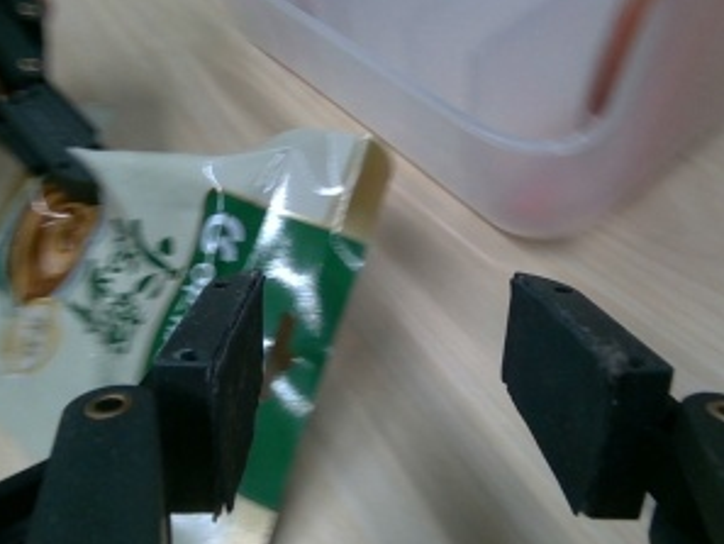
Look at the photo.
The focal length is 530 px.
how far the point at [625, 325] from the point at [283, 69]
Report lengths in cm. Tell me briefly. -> My estimate is 18.7 cm.
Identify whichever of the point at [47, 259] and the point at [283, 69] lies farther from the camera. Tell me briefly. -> The more distant is the point at [283, 69].
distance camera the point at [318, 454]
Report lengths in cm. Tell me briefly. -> It's about 14.7 cm away.
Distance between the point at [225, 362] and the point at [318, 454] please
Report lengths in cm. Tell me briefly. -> Approximately 8.6 cm.
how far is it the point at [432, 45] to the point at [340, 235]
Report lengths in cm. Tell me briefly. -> I'd say 12.7 cm.
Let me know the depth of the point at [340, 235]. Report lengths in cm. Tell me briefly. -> Around 14.8 cm.
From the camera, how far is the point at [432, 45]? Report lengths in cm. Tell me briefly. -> I'd say 23.1 cm.
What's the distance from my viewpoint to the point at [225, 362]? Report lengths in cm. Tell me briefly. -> About 7.1 cm.
